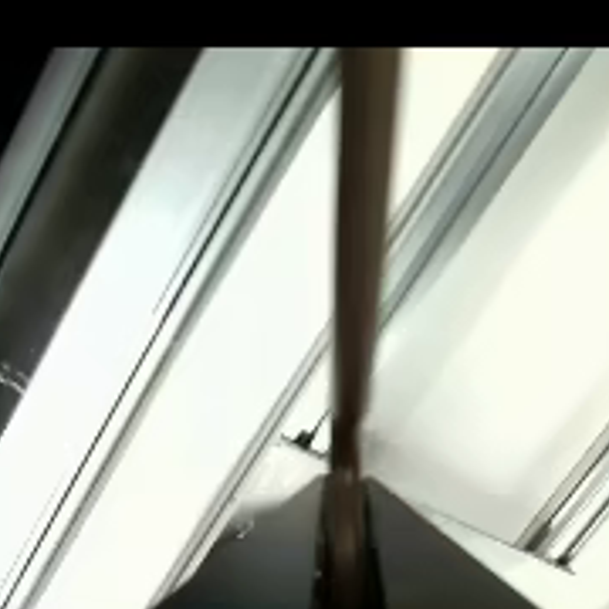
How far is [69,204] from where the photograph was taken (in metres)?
0.29

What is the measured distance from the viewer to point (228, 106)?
11.32 inches

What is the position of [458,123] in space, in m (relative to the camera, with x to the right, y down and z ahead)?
(0.055, -0.064, 0.293)

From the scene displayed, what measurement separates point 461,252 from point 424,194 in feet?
0.09

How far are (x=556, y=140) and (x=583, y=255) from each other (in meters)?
0.05

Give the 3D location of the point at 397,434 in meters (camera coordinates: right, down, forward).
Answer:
(0.039, 0.054, 0.337)

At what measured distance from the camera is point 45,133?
285 millimetres

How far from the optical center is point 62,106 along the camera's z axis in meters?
0.28

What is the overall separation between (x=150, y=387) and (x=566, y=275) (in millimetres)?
169

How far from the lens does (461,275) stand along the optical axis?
315 millimetres

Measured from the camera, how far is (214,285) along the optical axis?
305 millimetres

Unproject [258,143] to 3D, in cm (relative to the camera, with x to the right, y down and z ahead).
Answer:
(-1.6, -5.7, 29.3)

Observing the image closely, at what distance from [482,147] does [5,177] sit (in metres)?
0.17

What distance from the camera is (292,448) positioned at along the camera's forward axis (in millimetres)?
333

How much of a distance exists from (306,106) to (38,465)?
174 millimetres

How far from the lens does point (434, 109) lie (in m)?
0.29

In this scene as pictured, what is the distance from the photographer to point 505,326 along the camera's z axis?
325 millimetres

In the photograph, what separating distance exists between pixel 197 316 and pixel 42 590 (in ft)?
0.47
